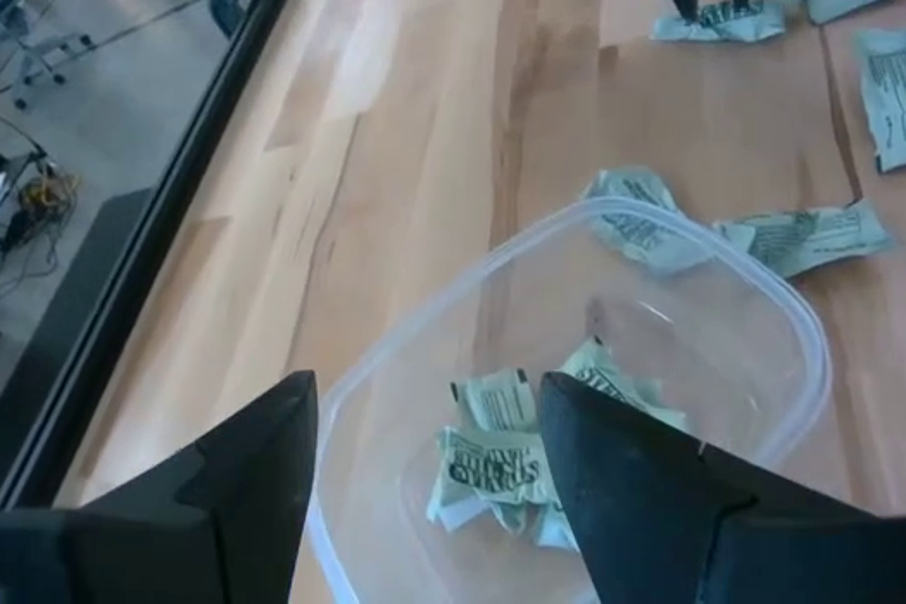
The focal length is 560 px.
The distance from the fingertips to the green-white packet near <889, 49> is 222 millimeters.
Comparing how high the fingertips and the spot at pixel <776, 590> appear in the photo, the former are higher.
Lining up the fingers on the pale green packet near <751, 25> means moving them 151 millimeters to the right and 85 millimeters up.
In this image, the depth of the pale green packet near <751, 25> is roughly 240 millimeters.
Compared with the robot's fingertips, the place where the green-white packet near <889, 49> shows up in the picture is higher.
